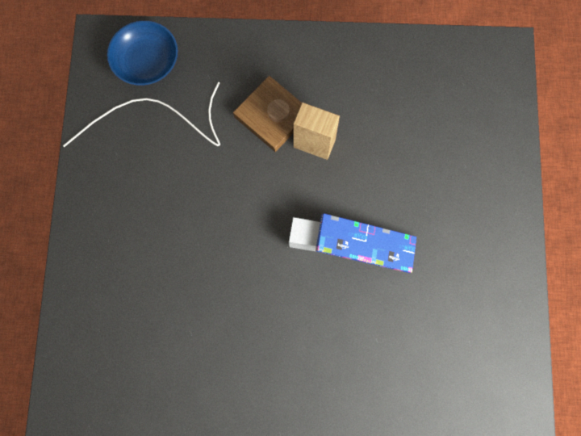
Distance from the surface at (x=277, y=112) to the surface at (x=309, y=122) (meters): 0.11
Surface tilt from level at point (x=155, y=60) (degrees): 0
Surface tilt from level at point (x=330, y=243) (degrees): 19
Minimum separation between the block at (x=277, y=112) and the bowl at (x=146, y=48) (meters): 0.13
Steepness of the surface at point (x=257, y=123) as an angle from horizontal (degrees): 0
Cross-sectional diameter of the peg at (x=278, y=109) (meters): 0.04
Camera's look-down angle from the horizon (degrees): 77
